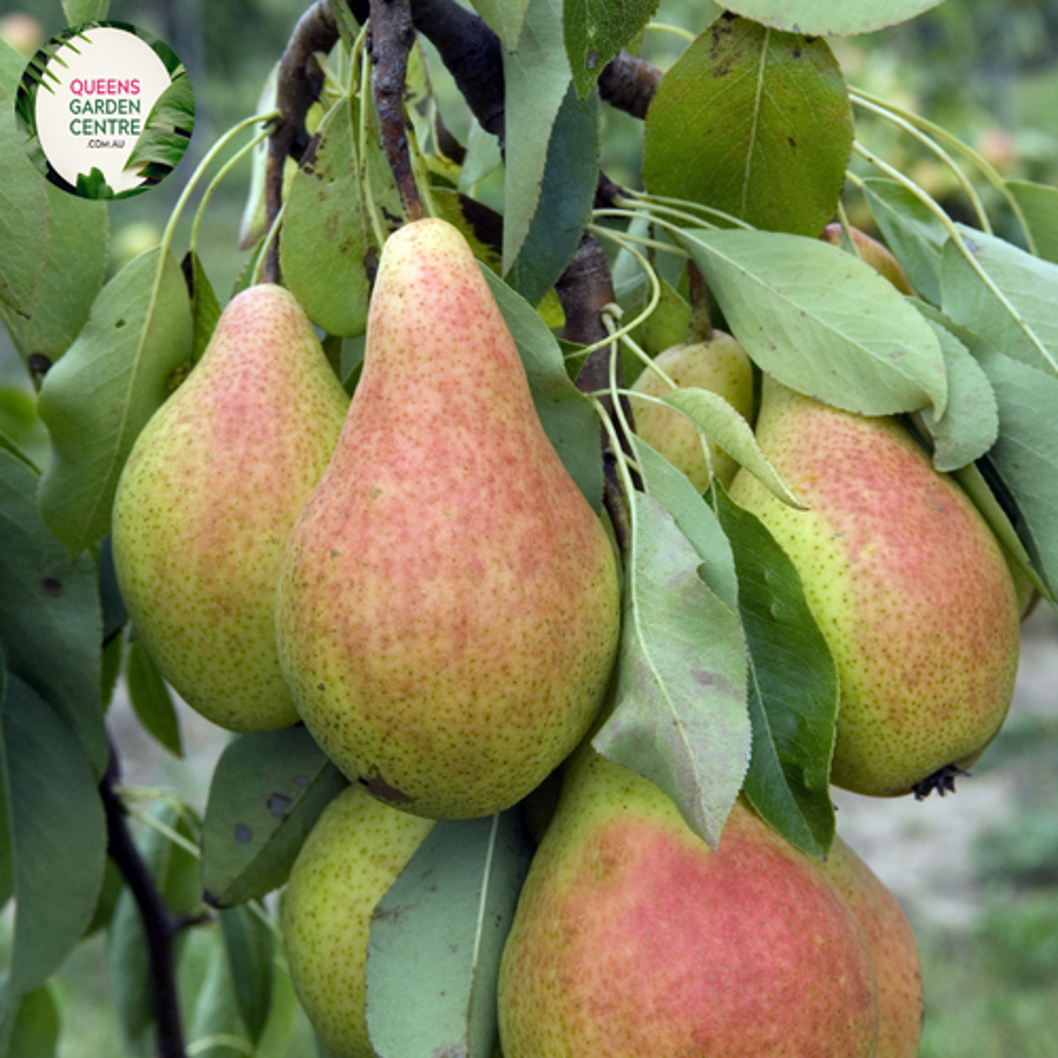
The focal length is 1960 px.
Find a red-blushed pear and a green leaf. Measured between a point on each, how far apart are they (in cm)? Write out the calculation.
Red-blushed pear: pixel (447, 559), depth ≈ 36.0 cm
Green leaf: pixel (783, 688), depth ≈ 39.4 cm
Offset in the image plane ≈ 7.1 cm
Depth offset = 39.4 − 36.0 = 3.4 cm
Distance = √(offset in the image plane² + depth offset²) = √(7.1² + 3.4²) = 7.9 cm
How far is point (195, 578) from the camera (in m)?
0.399
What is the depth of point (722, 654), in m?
0.374
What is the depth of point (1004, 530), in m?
0.425
